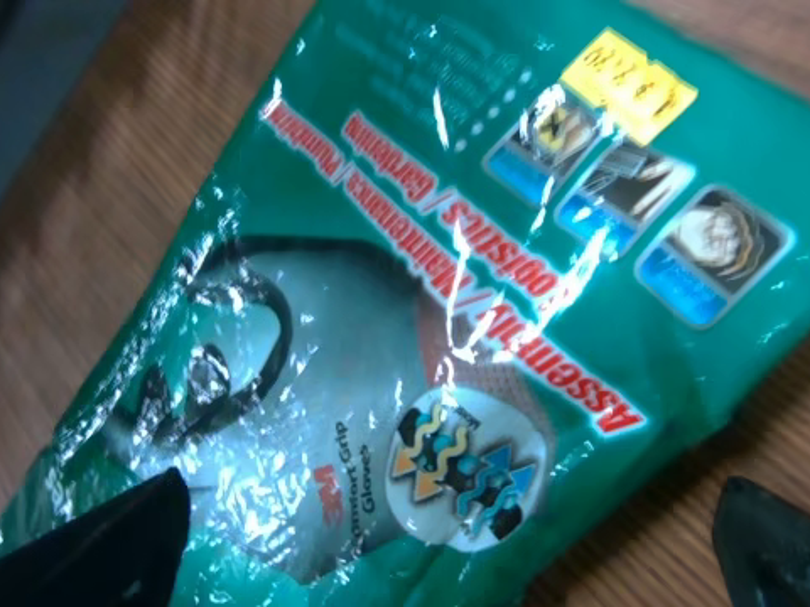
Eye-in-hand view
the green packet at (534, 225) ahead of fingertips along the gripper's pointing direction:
2 centimeters
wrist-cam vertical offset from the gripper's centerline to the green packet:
up: 4 centimeters
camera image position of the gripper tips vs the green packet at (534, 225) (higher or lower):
lower
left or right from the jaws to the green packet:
right
